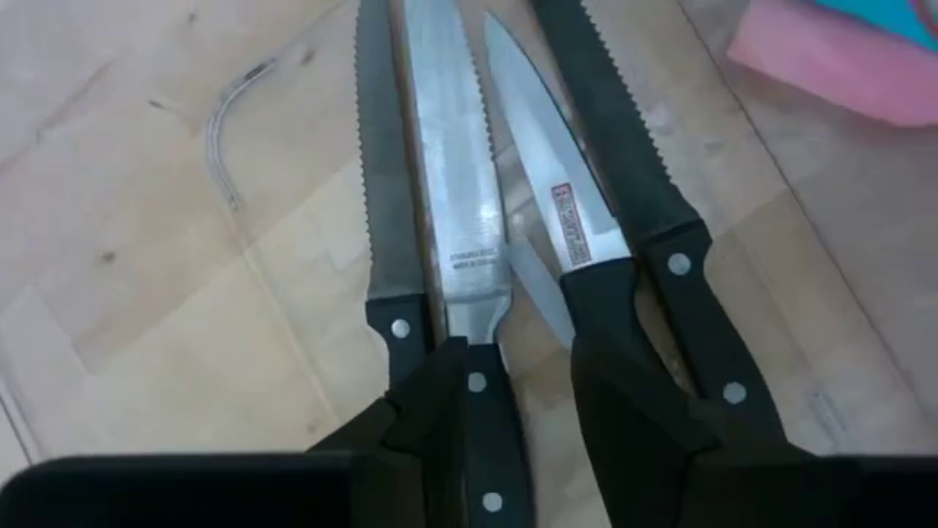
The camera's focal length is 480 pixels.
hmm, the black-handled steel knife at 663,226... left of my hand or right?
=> right
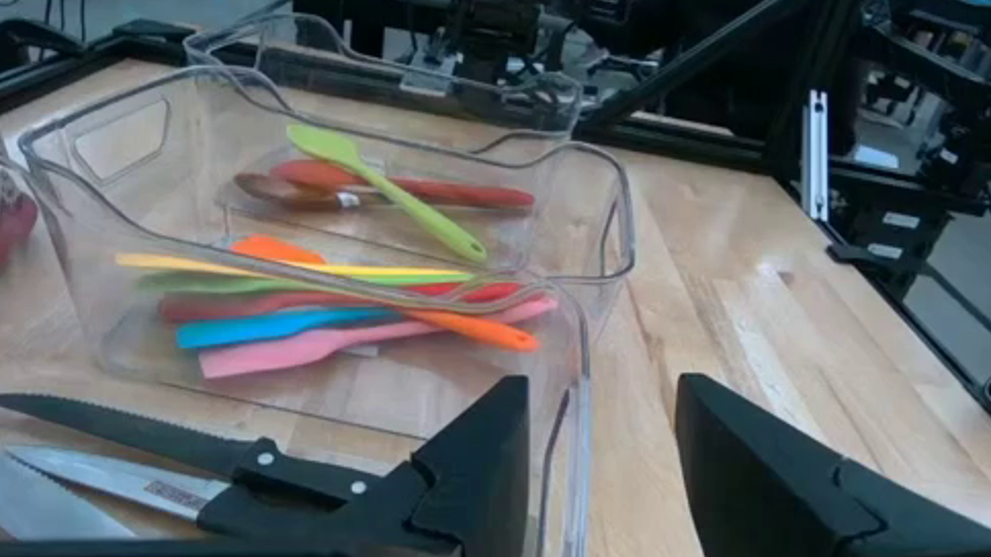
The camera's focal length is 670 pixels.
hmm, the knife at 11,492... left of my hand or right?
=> left
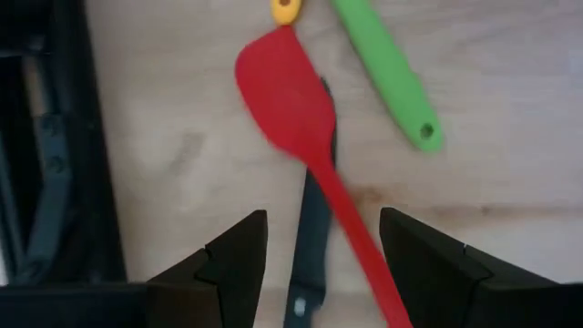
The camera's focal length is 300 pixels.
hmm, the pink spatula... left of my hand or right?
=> left
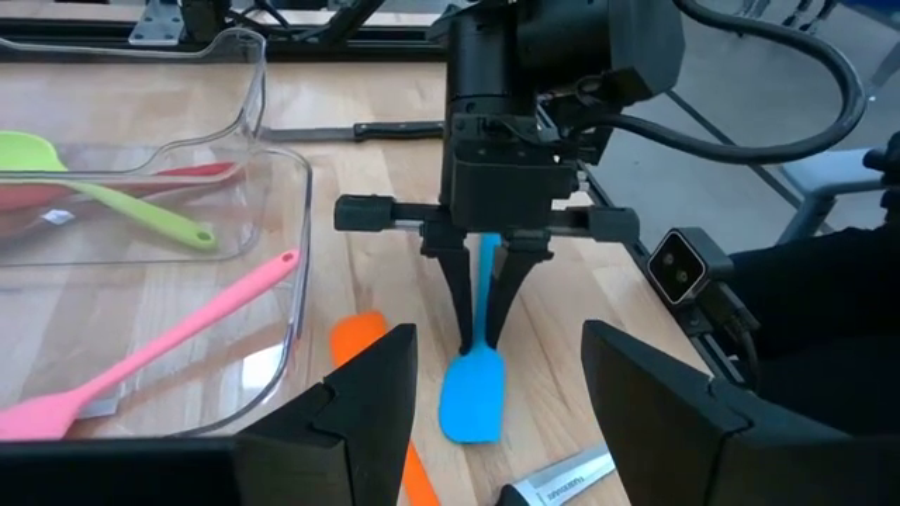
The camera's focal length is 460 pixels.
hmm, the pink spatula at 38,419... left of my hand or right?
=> left
